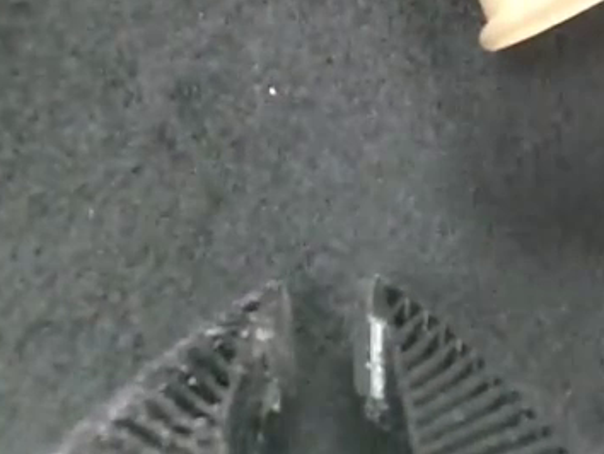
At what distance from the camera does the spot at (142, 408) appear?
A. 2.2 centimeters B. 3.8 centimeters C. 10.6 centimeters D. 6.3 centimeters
C. 10.6 centimeters
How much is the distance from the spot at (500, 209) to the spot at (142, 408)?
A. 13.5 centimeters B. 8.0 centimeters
B. 8.0 centimeters
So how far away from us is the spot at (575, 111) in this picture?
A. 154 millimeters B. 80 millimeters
A. 154 millimeters
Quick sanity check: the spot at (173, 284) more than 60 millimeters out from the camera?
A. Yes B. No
A. Yes
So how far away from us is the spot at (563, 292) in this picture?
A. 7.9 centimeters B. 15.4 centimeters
B. 15.4 centimeters
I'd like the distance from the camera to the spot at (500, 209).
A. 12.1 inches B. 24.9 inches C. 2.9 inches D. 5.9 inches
D. 5.9 inches
